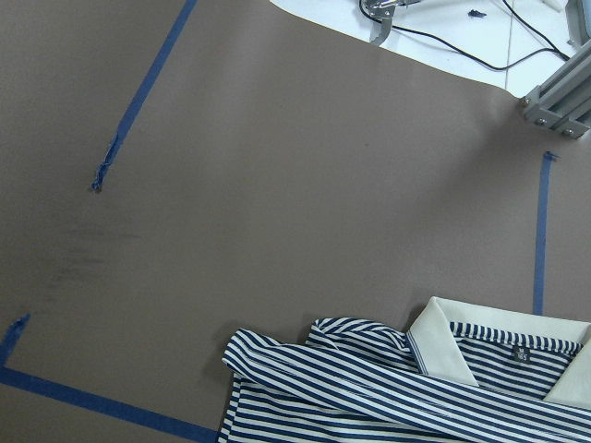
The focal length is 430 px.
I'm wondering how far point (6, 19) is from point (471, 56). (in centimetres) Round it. 58
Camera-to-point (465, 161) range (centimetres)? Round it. 43
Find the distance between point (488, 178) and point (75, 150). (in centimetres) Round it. 38
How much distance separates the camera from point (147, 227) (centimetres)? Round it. 34
